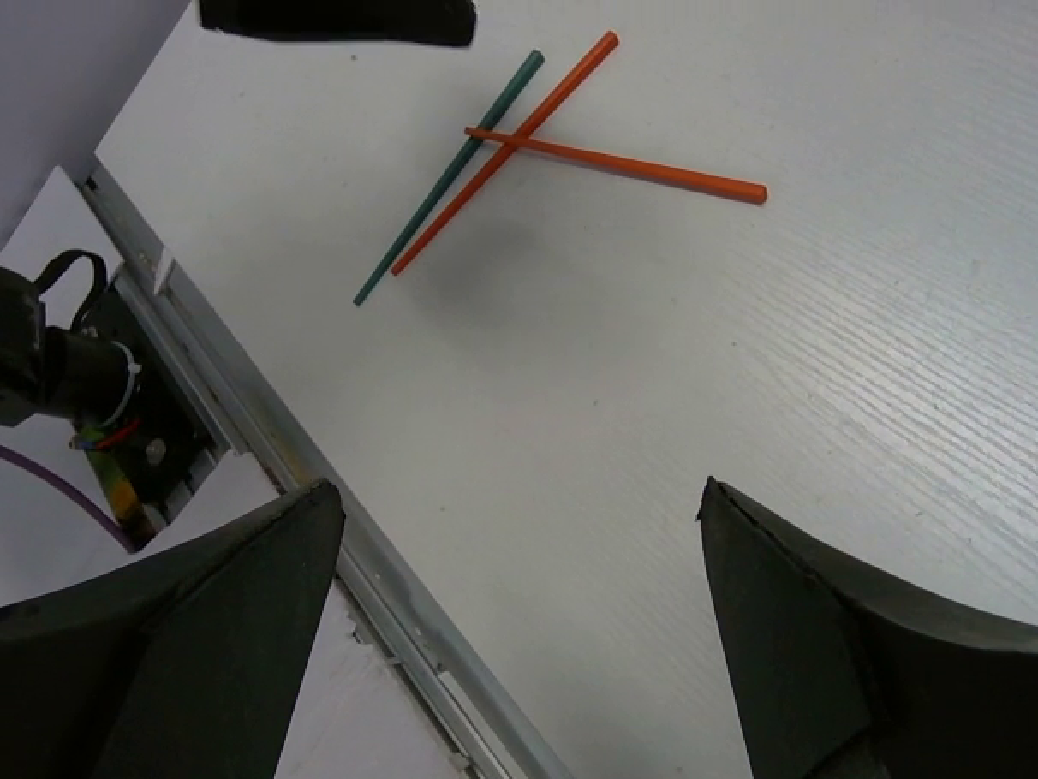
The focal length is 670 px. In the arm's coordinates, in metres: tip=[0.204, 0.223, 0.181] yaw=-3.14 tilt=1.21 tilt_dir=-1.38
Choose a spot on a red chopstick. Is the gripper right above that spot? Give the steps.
Red chopstick: at (607, 43)
Spot straight below the gripper: (706, 555)
Offset right in the picture ~ -0.037 m
Offset up in the picture ~ 0.282 m
Picture right, in the arm's axes = (cos(yaw), sin(yaw)) = (cos(-3.14), sin(-3.14)) = (-1.000, -0.002)
Picture up, in the arm's axes = (-sin(yaw), cos(yaw)) = (0.002, -1.000)
Move = offset right * picture right + offset up * picture up = -0.037 * (-1.000, -0.002) + 0.282 * (0.002, -1.000) = (0.038, -0.282) m
Goal = tip + move = (0.204, 0.223) + (0.038, -0.282) = (0.242, -0.059) m
Length of the move = sqrt(0.038**2 + (-0.282)**2) = 0.285 m
Lined up (within 0.02 m)? 0.285 >= 0.02, so no
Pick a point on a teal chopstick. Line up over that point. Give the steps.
Teal chopstick: at (535, 60)
Spot straight below the gripper: (706, 555)
Offset right in the picture ~ -0.083 m
Offset up in the picture ~ 0.290 m
Picture right, in the arm's axes = (cos(yaw), sin(yaw)) = (cos(-3.14), sin(-3.14)) = (-1.000, -0.002)
Picture up, in the arm's axes = (-sin(yaw), cos(yaw)) = (0.002, -1.000)
Move = offset right * picture right + offset up * picture up = -0.083 * (-1.000, -0.002) + 0.290 * (0.002, -1.000) = (0.084, -0.290) m
Goal = tip + move = (0.204, 0.223) + (0.084, -0.290) = (0.288, -0.067) m
Length of the move = sqrt(0.084**2 + (-0.290)**2) = 0.302 m
Lined up already (within 0.02 m)? 0.302 >= 0.02, so no
